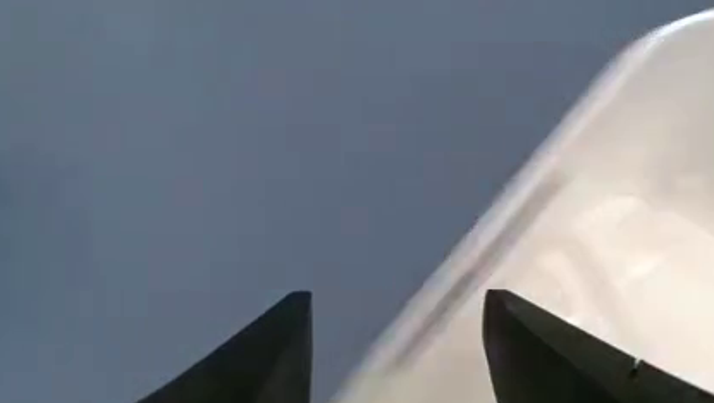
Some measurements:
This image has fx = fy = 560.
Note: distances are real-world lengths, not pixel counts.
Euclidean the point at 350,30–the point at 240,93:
4.6 cm
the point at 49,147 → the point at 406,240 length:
14.4 cm
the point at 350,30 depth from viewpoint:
20.2 cm
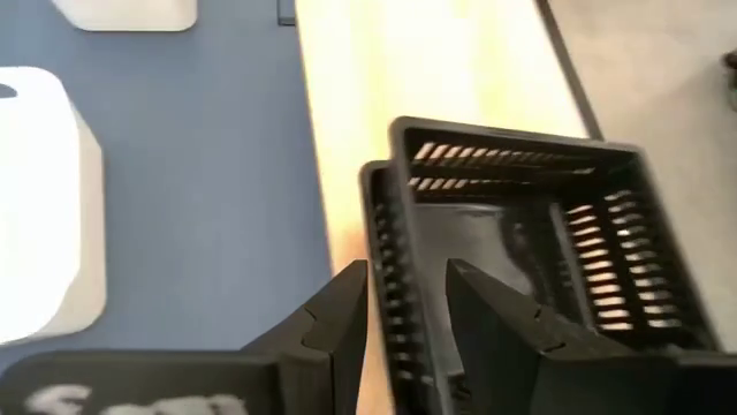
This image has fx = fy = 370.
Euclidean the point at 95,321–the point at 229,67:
26.7 cm
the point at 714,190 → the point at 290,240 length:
205.1 cm
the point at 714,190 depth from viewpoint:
163.6 cm
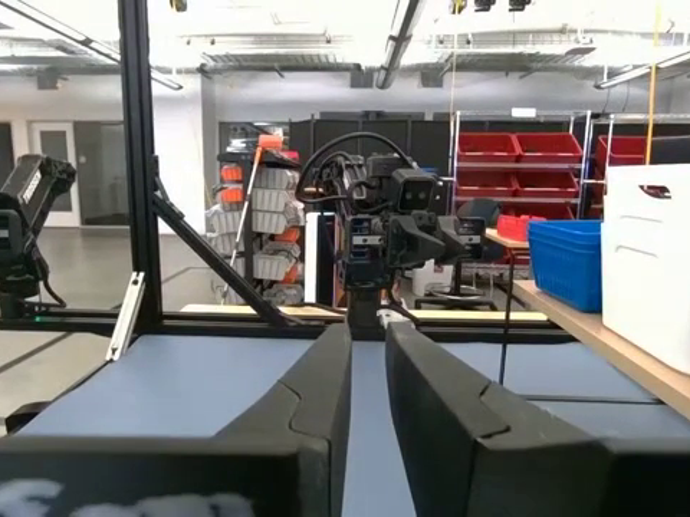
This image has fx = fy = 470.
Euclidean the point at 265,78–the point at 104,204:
202.6 cm
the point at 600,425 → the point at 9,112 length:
543.1 cm
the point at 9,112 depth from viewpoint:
433.0 cm
